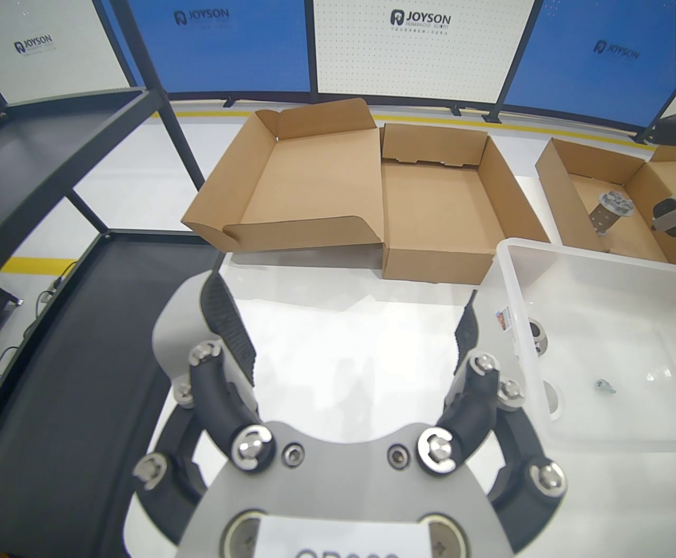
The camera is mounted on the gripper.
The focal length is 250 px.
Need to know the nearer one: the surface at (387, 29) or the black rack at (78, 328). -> That would be the black rack at (78, 328).
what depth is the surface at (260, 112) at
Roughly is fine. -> Estimated at 46cm.
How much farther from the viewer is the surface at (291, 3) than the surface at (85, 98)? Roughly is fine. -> Roughly 103cm farther from the camera.
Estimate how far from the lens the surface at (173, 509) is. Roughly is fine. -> 6cm or so.
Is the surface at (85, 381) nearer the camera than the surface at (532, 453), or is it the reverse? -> The surface at (532, 453) is nearer the lens.
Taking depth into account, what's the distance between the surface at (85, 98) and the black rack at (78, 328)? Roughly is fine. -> That's roughly 44cm.
